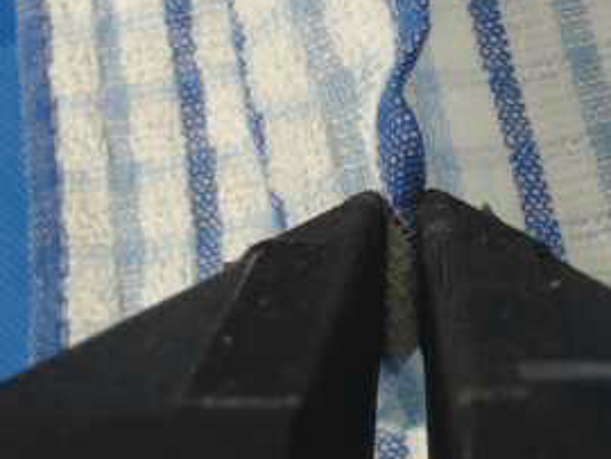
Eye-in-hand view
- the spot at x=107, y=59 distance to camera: 24 centimetres
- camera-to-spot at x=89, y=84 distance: 24 centimetres
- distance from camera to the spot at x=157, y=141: 24 centimetres
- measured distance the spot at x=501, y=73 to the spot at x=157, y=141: 6 centimetres
